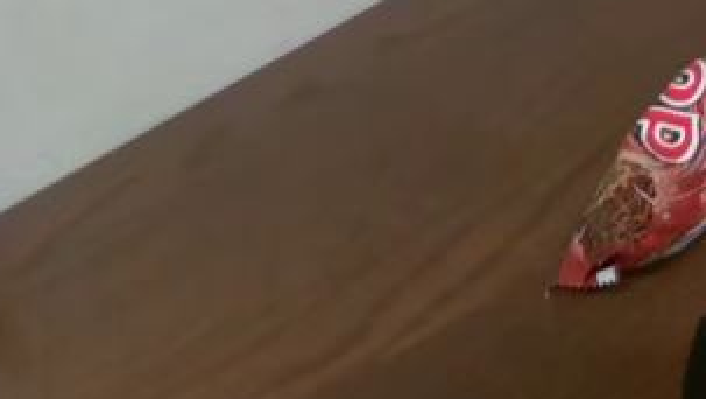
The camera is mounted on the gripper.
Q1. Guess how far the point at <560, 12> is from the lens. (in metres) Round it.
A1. ~0.50 metres

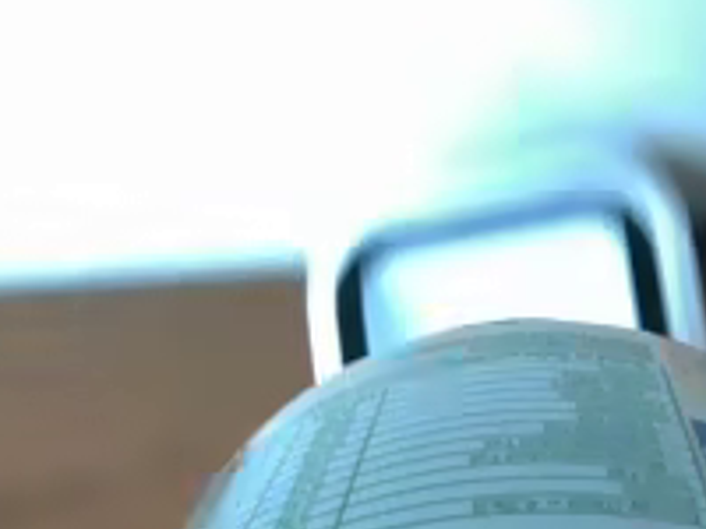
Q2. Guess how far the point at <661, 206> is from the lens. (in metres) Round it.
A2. ~0.25 metres

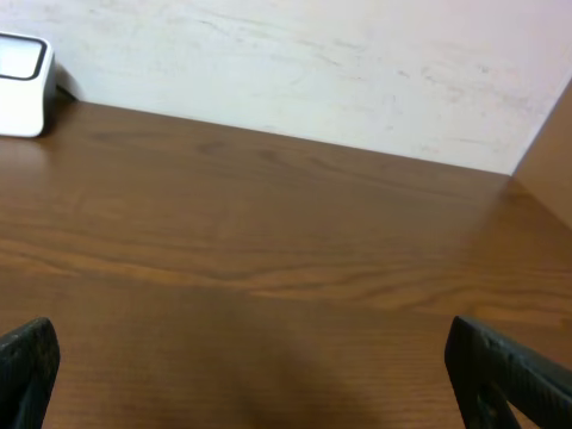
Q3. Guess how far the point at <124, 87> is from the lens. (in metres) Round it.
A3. ~0.54 metres

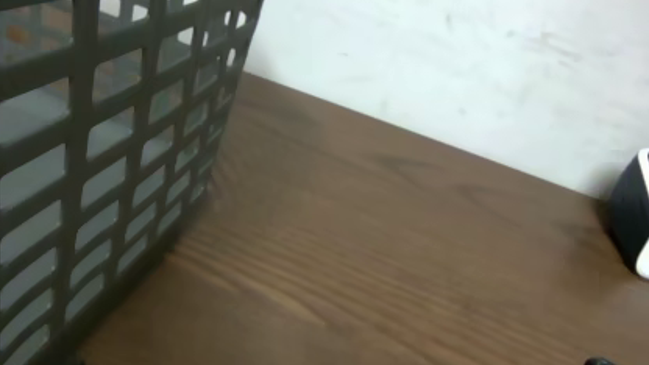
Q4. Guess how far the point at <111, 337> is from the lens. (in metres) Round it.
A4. ~0.28 metres

